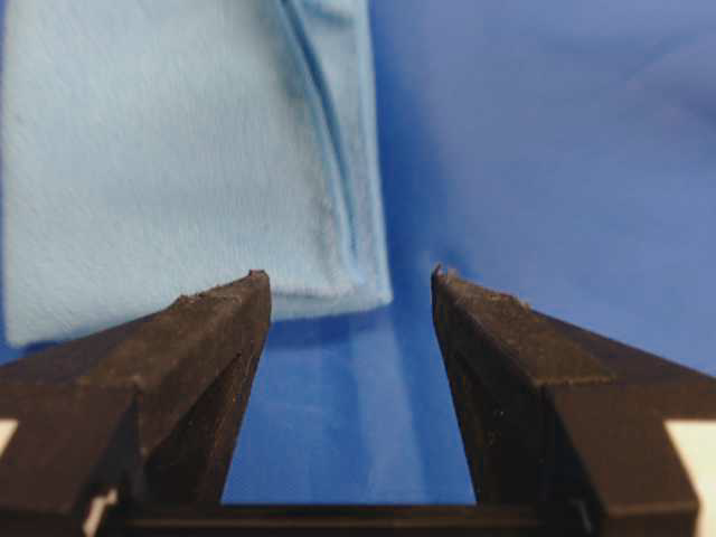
The spot at x=559, y=396 lies at roughly 9.0 centimetres from the camera.
The spot at x=162, y=141 has a depth from the camera of 27.3 centimetres.
The distance from the camera to the spot at x=468, y=227 comes out to 27.5 centimetres.
Looking through the camera, the spot at x=489, y=233 is about 27.4 centimetres away.
The spot at x=497, y=151 is at a depth of 28.1 centimetres.
The image puts the spot at x=377, y=123 at a depth of 28.4 centimetres.
The distance between the lens and the spot at x=430, y=317 is 26.7 centimetres.
